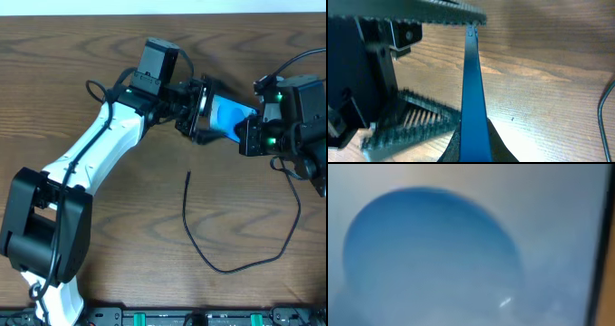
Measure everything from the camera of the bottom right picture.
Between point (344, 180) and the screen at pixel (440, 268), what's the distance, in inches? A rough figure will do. approx. 1 in
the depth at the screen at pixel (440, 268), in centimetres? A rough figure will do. approx. 7 cm
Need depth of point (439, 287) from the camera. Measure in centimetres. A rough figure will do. approx. 7 cm
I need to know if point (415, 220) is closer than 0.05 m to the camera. nope
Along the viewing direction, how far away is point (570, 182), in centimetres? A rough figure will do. approx. 7 cm
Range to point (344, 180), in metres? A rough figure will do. approx. 0.07 m
